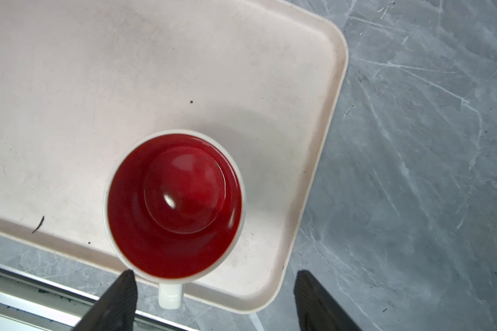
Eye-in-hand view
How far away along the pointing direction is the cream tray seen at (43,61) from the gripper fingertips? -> Something like 15.9 cm.
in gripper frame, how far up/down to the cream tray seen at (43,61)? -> Move 6.6 cm up.
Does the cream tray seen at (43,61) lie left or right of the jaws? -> I'd say left.
